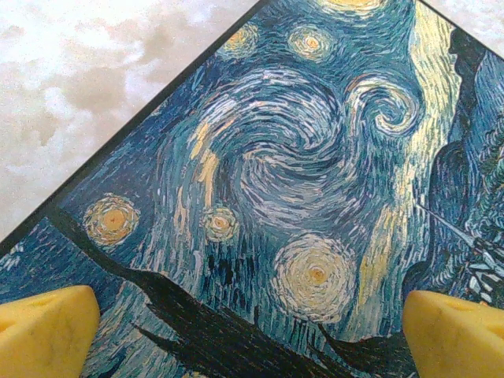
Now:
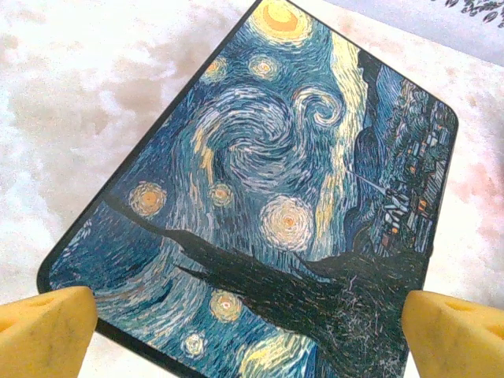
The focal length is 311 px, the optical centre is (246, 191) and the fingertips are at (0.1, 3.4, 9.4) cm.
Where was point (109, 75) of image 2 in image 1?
[57, 67]
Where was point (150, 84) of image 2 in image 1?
[110, 75]
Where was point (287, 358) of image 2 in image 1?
out of view
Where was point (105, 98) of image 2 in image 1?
[52, 98]
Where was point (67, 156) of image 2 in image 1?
[4, 176]
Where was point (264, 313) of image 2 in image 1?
out of view
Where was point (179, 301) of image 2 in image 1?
out of view
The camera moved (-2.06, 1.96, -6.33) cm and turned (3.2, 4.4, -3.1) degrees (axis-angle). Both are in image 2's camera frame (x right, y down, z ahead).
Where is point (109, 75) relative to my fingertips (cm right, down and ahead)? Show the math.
In image 1: (57, 67)
Lens distortion: small
With the camera's turn undone = (57, 67) rotated by (-3.2, -4.4, 3.1) degrees = (34, 70)
Parallax in x = 34 - 109 = -75 px
Pixels from centre = 34 - 246 = -212 px
Depth = (focal length · move right - pixels from centre · move ahead) / parallax = (311 · (-2.06) - (-212) · (-6.33)) / (-75) = (-640.66 - 1341.96) / (-75) = -1982.62 / (-75) = 26.4 cm
Right of the camera ≈ -11.8 cm
Down from the camera ≈ -9.9 cm
Offset = (right, down, depth) - fingertips = (-11.8, -9.9, 26.4) - (0.1, 3.4, 9.4) = (-11.9, -13.3, 17.0) cm
Between the fingers? no
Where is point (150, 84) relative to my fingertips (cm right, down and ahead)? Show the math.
In image 1: (110, 75)
Lens distortion: small
With the camera's turn undone = (110, 75) rotated by (-3.2, -4.4, 3.1) degrees = (90, 83)
Parallax in x = 90 - 150 = -60 px
Pixels from centre = 90 - 246 = -156 px
Depth = (focal length · move right - pixels from centre · move ahead) / parallax = (311 · (-2.06) - (-156) · (-6.33)) / (-60) = (-640.66 - 987.48) / (-60) = -1628.14 / (-60) = 27.1 cm
Right of the camera = (x - centre x) · depth / focal length = (150 - 246) · 27.1 / 311 = -8.4 cm
Down from the camera = (y - centre y) · depth / focal length = (84 - 191) · 27.1 / 311 = -9.3 cm
Offset = (right, down, depth) - fingertips = (-8.4, -9.3, 27.1) - (0.1, 3.4, 9.4) = (-8.5, -12.7, 17.7) cm
Between the fingers? no
